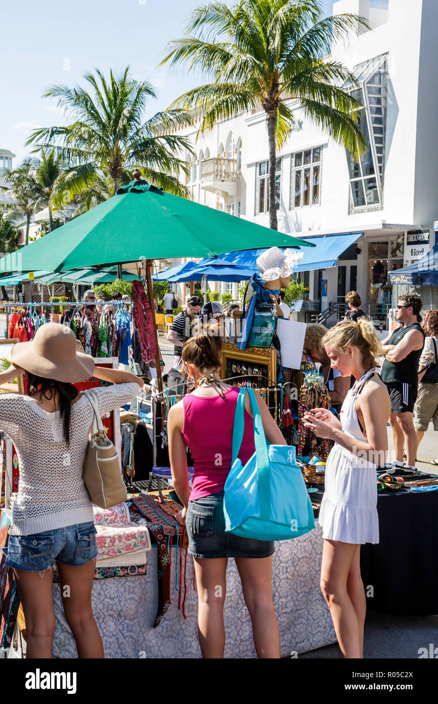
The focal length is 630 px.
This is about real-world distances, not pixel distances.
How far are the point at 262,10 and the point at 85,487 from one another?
17255 millimetres

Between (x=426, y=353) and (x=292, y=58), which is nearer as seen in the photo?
(x=426, y=353)

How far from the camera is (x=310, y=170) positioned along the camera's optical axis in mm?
23891

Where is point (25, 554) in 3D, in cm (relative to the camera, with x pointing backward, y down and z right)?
(-265, 85, -82)

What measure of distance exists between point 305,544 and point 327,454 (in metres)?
1.13

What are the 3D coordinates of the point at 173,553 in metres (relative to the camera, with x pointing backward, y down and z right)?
(-3.39, 1.09, -0.24)

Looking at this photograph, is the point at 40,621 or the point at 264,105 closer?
the point at 40,621

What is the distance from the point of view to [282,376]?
15.4 ft

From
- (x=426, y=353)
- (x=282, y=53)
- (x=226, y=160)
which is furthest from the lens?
(x=226, y=160)

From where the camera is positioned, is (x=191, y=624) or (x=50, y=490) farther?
(x=191, y=624)

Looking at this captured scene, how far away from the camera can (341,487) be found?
3.21 m

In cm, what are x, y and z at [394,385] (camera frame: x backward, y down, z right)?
(-684, 36, 191)

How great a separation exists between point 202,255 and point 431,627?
2767 mm

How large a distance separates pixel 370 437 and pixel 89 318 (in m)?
6.45

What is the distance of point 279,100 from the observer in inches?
693

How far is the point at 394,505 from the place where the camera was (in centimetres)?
390

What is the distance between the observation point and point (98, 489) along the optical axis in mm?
2764

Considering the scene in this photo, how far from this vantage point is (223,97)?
17.6 m

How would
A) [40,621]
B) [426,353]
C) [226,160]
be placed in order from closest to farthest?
[40,621] < [426,353] < [226,160]

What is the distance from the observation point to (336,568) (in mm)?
3094

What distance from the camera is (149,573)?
10.9 ft

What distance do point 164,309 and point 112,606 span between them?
24.7 meters
